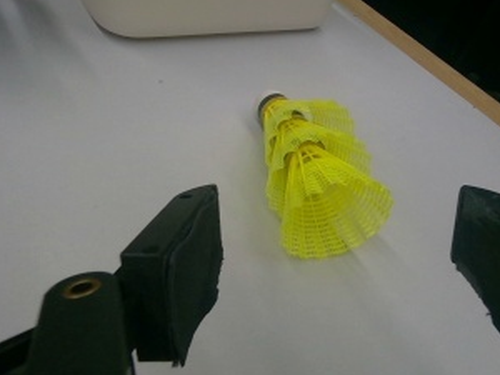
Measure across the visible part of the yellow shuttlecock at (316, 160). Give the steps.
Physical size ~ 10.2 cm
Edges: (297, 101), (347, 251)
Size in the image = sqrt((347 - 297)**2 + (251 - 101)**2) = 158 px
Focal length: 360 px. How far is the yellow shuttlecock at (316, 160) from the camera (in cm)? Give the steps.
Depth = focal length * physical size / size in the image = 360 * 10.2 / 158 = 23.2 cm
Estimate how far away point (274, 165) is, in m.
0.212
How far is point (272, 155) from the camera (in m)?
0.219
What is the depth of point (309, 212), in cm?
22.4
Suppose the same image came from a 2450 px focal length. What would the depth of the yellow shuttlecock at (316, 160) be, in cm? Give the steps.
Depth = focal length * physical size / size in the image = 2450 * 10.2 / 158 = 158.2 cm
